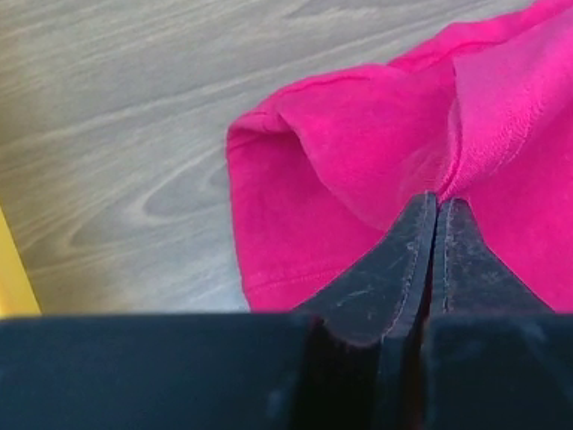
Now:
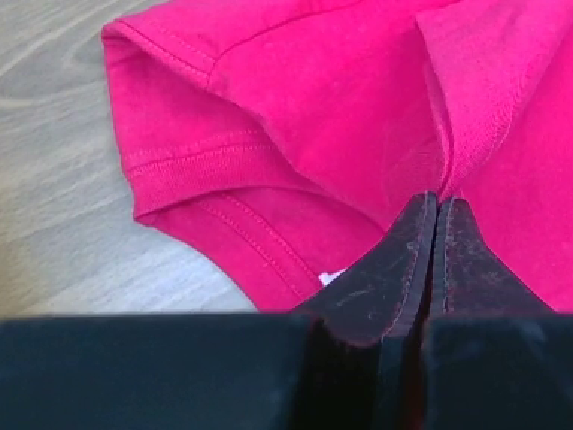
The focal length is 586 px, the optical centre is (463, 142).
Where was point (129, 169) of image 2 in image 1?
[251, 283]
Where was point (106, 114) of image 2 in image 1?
[232, 232]
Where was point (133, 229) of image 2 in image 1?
hidden
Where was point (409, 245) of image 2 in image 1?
on the gripper
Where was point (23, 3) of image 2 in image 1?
[171, 135]
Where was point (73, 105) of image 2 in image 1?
[206, 223]
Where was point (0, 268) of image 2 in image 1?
hidden
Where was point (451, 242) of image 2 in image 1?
on the gripper
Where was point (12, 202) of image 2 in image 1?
[150, 308]
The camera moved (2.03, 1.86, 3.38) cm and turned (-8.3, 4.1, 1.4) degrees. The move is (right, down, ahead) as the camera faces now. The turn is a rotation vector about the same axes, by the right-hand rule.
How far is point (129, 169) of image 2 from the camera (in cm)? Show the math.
In image 1: (251, 283)
Lens distortion: small
With the camera's turn undone = (251, 283) rotated by (8.3, -4.1, -1.4) degrees = (211, 204)
Shift in x = 211 - 129 = 82 px
Pixels from centre = 211 - 463 = -252 px
Depth = (focal length * move right - pixels from centre * move ahead) / shift = (586 * 2.03 - (-252) * 3.38) / 82 = (1189.58 - (-851.76)) / 82 = 2041.34 / 82 = 24.9 cm
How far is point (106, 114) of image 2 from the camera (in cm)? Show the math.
In image 1: (232, 232)
Lens distortion: small
With the camera's turn undone = (232, 232) rotated by (8.3, -4.1, -1.4) degrees = (187, 154)
Shift in x = 187 - 106 = 81 px
Pixels from centre = 187 - 463 = -276 px
Depth = (focal length * move right - pixels from centre * move ahead) / shift = (586 * 2.03 - (-276) * 3.38) / 81 = (1189.58 - (-932.88)) / 81 = 2122.46 / 81 = 26.2 cm
